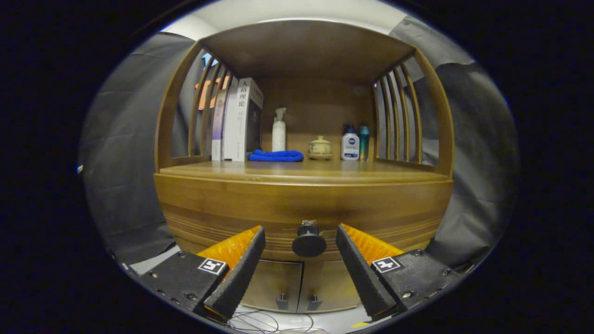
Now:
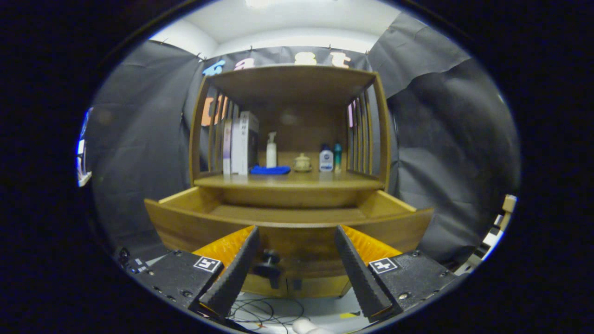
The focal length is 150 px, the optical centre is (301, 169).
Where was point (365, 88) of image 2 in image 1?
[402, 61]
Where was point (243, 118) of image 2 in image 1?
[243, 86]
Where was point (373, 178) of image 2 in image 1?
[423, 169]
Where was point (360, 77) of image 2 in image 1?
[396, 46]
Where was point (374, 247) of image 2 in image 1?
on the gripper
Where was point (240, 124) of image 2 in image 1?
[237, 93]
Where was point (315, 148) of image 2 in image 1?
[336, 130]
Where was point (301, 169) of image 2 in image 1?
[320, 155]
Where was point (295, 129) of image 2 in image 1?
[311, 106]
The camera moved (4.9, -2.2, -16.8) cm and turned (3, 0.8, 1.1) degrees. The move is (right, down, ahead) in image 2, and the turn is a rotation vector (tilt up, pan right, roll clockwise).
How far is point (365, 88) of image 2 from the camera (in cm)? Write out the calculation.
Same point in image 1: (402, 61)
Lens distortion: too large to triangulate
Estimated depth ≈ 40.9 cm
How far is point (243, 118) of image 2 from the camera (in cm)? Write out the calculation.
Same point in image 1: (243, 86)
Lens distortion: too large to triangulate
Estimated depth ≈ 50.5 cm
